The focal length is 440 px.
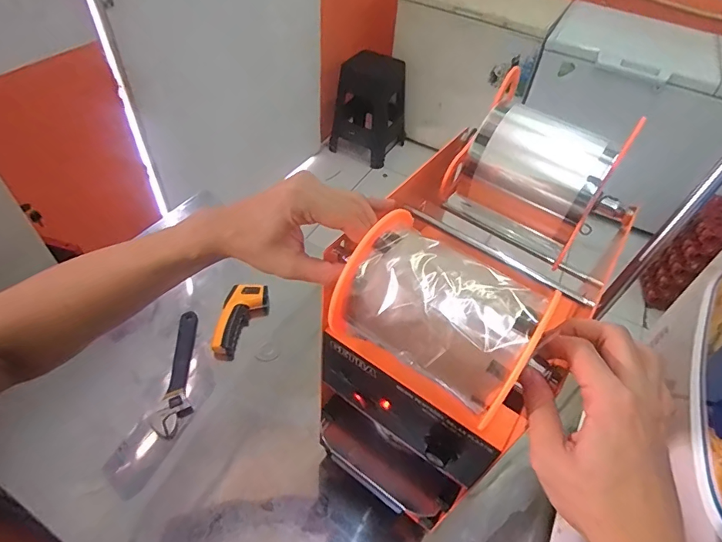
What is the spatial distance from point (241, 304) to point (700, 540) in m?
0.748

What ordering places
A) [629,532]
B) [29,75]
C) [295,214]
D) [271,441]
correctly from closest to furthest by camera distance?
[629,532]
[295,214]
[271,441]
[29,75]

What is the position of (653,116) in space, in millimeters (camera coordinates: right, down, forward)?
(1276, -671, 1852)

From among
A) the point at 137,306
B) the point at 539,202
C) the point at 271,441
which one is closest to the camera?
the point at 137,306

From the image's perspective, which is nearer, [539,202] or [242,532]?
[539,202]

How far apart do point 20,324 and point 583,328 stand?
0.437 m

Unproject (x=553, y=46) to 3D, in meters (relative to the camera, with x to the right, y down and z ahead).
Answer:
(0.903, -1.050, 2.001)

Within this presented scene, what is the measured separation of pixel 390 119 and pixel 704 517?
2482 mm

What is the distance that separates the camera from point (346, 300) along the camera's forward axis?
332 mm

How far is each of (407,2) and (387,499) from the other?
2381 mm

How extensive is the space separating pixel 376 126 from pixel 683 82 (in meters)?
1.511

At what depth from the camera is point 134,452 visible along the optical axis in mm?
723

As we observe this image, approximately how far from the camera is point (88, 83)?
1340mm

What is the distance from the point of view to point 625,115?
76.33 inches

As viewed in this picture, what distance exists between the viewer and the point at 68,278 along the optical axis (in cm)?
37.5

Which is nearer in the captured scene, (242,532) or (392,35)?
(242,532)

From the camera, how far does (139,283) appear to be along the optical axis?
1.231 feet

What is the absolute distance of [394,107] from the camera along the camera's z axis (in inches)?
100.82

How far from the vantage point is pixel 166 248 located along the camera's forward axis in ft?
1.202

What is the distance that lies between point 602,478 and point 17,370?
1.476 feet

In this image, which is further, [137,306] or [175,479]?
[175,479]

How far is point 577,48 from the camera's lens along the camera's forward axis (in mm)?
1966

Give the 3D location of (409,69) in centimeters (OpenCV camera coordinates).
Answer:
(27.3, -112.4, 241.1)
